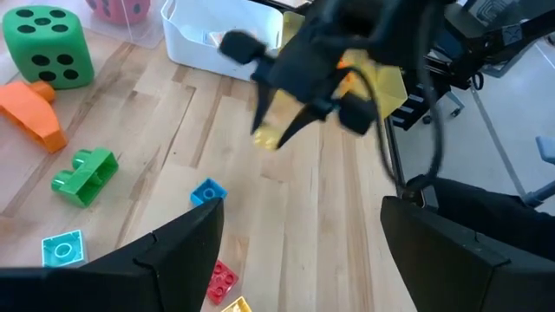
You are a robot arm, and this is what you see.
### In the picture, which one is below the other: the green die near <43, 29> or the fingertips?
the fingertips

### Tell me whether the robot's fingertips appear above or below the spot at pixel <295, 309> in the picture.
above

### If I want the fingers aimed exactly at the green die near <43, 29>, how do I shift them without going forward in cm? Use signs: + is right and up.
(-30, +9)

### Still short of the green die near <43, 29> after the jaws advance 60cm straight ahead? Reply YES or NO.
NO

